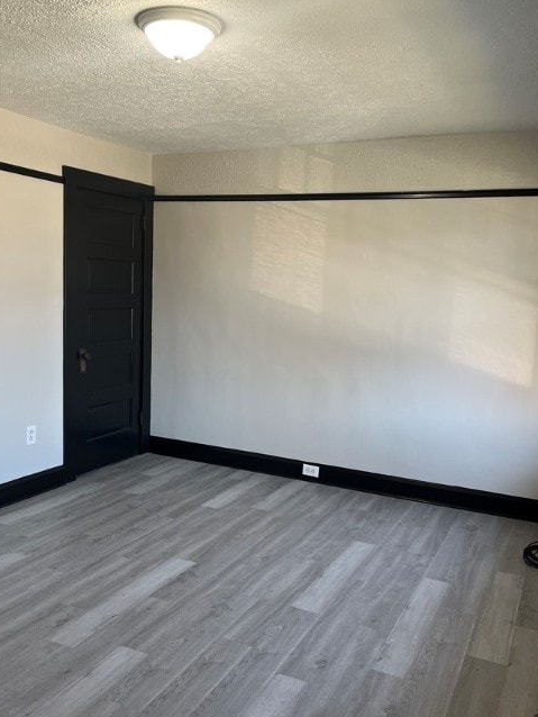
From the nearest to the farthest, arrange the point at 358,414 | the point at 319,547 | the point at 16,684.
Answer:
1. the point at 16,684
2. the point at 319,547
3. the point at 358,414

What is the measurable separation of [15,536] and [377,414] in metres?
2.55

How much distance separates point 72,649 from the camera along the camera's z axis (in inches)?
108

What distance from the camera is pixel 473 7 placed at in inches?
95.6

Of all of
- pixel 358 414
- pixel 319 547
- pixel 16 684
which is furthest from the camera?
pixel 358 414

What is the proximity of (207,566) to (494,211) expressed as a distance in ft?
9.34

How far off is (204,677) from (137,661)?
291 mm

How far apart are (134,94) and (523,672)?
133 inches

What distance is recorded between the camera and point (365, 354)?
4.89 m

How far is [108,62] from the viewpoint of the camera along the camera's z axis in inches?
124

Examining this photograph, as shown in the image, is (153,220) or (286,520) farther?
(153,220)

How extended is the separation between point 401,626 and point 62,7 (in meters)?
2.92

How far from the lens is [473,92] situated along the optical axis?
348cm

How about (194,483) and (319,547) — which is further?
(194,483)

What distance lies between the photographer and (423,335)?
468 centimetres

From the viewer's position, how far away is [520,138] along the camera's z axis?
4313 mm

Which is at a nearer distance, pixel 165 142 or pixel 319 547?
pixel 319 547

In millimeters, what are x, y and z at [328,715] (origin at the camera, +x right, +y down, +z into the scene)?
(213, 1278, 2401)

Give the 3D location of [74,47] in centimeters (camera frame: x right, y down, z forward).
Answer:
(-85, -135, 297)

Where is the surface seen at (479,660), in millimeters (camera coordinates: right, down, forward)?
(874, 1256, 2805)

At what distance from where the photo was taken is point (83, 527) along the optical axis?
4.08 m

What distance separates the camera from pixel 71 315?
15.9 ft

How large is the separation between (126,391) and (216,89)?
8.97 feet
